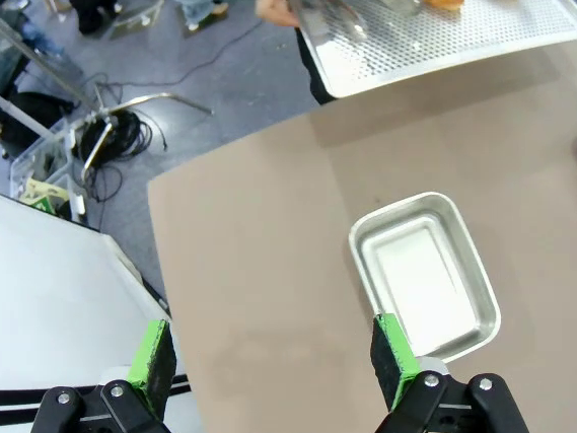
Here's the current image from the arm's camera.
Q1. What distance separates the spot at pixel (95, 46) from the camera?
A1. around 216.4 cm

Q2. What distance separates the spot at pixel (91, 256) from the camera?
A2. around 133.8 cm

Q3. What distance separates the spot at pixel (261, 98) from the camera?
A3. around 162.8 cm

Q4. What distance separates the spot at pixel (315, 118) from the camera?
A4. around 52.5 cm

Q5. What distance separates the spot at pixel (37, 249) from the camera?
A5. around 104.8 cm

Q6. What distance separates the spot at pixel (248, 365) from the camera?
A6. around 44.6 cm

